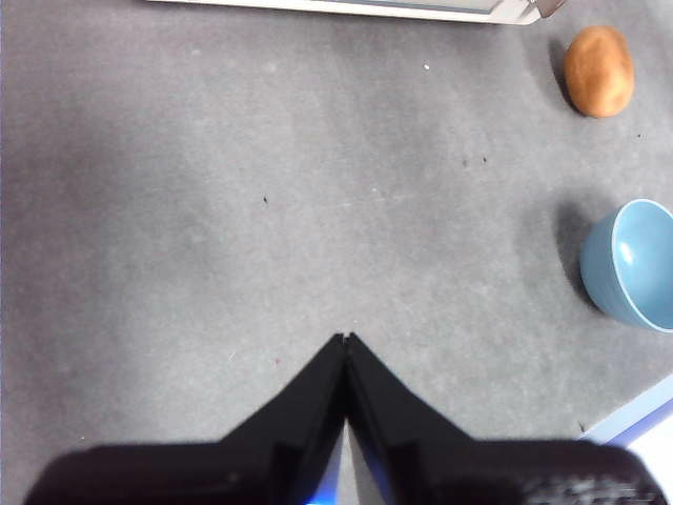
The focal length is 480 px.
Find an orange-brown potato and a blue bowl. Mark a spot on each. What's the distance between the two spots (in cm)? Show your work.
Orange-brown potato: at (598, 71), depth ≈ 47.4 cm
Blue bowl: at (636, 266), depth ≈ 47.4 cm
Offset across the image ≈ 19.7 cm
Depth offset = 47.4 − 47.4 = 0.0 cm
Total distance = √(offset across the image² + depth offset²) = √(19.7² + 0.0²) = 19.7 cm
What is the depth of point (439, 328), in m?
0.38
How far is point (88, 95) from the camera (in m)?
0.30
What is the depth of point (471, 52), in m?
0.46
